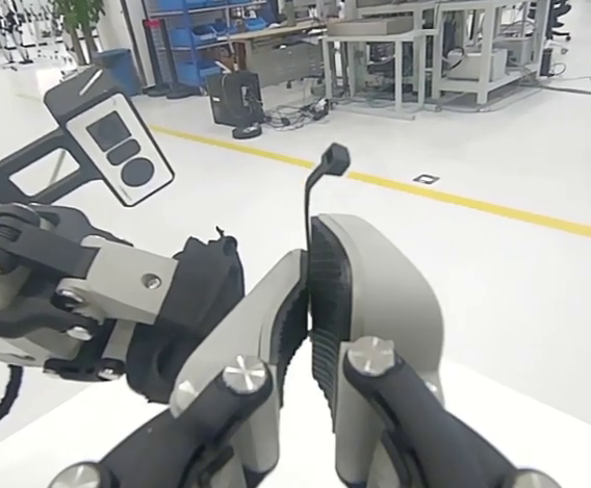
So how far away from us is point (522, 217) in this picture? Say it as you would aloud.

two hundred eighteen centimetres

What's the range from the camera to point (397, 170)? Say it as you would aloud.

two hundred eighty-five centimetres

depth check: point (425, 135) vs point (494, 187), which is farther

point (425, 135)

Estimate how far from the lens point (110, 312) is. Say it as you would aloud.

fifteen centimetres

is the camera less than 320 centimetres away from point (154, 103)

no

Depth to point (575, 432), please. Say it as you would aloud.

forty-four centimetres

